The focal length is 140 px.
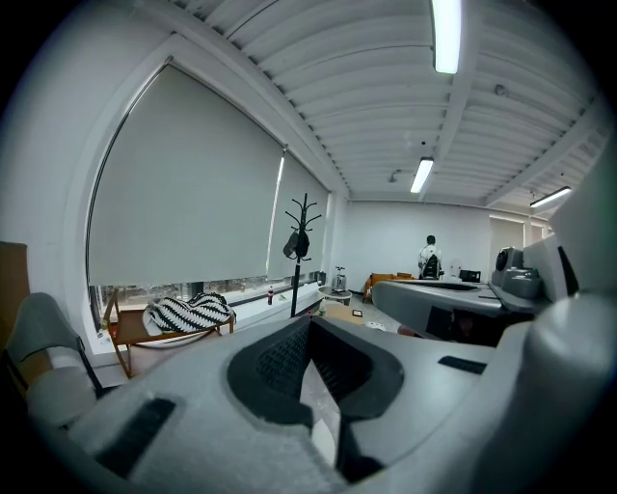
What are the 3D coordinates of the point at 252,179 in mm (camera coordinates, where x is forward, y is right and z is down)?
(1490, -639, -745)

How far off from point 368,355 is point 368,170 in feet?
11.388

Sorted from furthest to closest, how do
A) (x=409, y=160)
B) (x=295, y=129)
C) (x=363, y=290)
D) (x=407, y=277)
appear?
1. (x=363, y=290)
2. (x=407, y=277)
3. (x=409, y=160)
4. (x=295, y=129)

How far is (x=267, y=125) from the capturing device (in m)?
1.450

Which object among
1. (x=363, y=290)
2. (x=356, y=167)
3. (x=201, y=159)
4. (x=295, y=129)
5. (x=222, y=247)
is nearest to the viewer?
(x=201, y=159)

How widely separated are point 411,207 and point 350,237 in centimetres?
198.3

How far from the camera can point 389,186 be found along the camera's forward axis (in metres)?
3.348

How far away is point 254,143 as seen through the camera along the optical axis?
1.421 m

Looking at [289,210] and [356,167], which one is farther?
[356,167]

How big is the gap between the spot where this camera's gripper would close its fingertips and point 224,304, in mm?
939

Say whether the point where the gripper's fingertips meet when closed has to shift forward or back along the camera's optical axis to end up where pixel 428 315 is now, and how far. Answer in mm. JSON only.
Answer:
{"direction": "back", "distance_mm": 36}

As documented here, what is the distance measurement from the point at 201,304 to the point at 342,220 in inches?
145.83

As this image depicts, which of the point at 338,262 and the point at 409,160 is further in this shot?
the point at 338,262

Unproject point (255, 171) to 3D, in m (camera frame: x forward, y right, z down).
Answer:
(1.516, -0.612, -0.866)

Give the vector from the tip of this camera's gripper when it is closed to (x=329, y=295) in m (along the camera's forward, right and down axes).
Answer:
(2.392, 0.353, 0.834)

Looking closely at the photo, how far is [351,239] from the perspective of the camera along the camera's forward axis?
13.577 ft

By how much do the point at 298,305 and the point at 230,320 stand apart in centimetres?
163.6

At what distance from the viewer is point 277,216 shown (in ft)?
6.346

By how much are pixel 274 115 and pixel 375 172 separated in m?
2.377

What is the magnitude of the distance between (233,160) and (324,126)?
1462 mm

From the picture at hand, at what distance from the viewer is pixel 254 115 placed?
1264 mm

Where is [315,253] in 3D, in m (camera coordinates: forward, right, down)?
(3.085, 0.144, 0.154)

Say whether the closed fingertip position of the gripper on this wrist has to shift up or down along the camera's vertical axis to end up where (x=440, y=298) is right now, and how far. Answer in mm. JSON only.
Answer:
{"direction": "up", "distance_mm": 21}

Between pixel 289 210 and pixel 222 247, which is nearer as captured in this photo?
pixel 222 247

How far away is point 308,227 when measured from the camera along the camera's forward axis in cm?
270.0

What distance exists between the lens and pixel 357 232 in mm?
4100

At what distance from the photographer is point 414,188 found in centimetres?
245.0
